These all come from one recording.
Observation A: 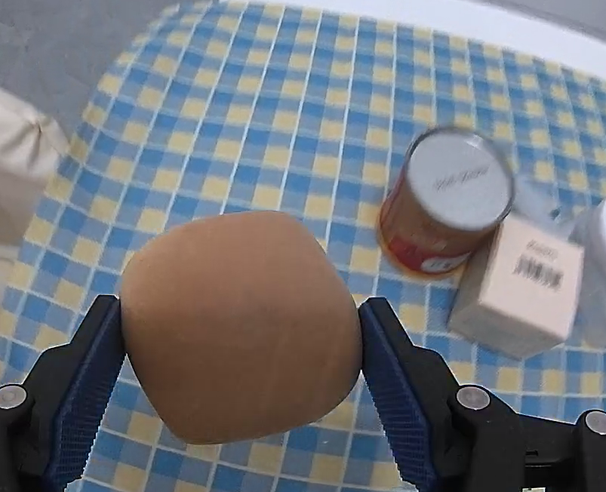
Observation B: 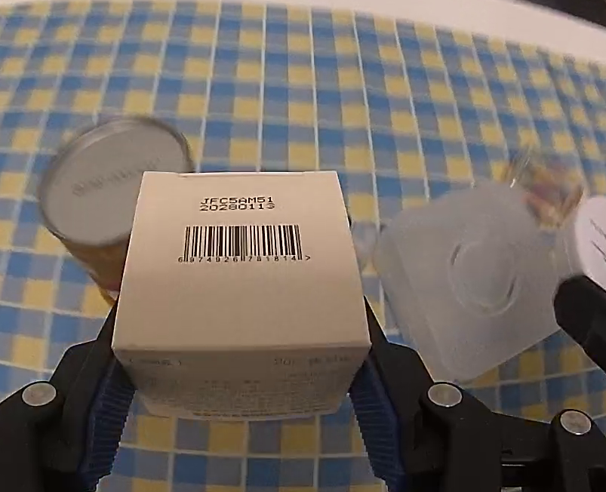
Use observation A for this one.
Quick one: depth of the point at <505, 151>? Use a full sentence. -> In camera coordinates, the point at <505, 151> has a depth of 27.9 cm.
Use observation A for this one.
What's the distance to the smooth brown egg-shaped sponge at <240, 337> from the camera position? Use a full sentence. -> Along the camera's viewing axis, the smooth brown egg-shaped sponge at <240, 337> is 10.6 cm out.
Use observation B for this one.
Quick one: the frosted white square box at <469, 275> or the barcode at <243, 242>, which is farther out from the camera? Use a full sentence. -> Between the barcode at <243, 242> and the frosted white square box at <469, 275>, the more distant from the lens is the frosted white square box.
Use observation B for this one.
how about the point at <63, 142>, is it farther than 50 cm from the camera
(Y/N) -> N.
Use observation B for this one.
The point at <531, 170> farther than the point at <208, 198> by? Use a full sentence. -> Measured from the camera, the point at <531, 170> sits behind the point at <208, 198> by 15.5 cm.
